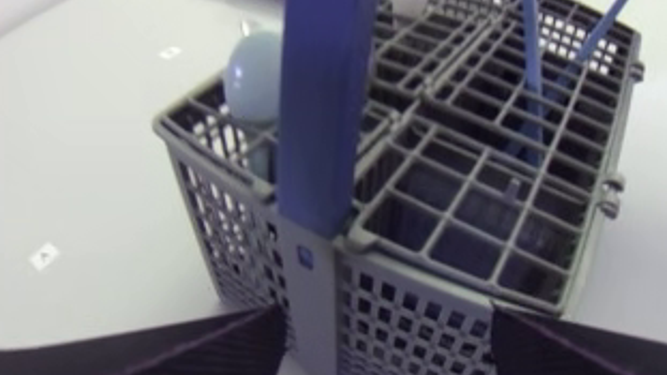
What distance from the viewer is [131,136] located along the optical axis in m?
0.342

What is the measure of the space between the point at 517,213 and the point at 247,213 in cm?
8.7

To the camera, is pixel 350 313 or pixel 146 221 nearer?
pixel 350 313

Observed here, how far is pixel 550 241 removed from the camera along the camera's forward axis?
133mm

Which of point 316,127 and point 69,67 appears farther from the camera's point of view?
point 69,67

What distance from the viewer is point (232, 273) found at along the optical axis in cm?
20.7

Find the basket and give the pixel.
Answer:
(438, 206)

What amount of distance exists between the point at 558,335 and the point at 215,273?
0.177m

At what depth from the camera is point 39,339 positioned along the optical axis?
22.6 cm

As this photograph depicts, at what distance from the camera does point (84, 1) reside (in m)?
0.528

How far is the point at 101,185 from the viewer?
0.308 m

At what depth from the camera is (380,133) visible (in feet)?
0.532

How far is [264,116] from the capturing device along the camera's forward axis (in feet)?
0.518

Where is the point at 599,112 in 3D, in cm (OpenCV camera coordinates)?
(10.7, -3.1, 17.5)

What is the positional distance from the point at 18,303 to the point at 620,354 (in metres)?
0.298

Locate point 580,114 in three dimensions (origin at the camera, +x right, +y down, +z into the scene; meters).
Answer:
(0.098, -0.030, 0.176)

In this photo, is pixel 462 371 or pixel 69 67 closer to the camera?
pixel 462 371

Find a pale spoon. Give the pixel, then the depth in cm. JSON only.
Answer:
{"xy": [256, 65], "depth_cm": 14.9}

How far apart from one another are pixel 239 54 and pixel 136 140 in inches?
8.74
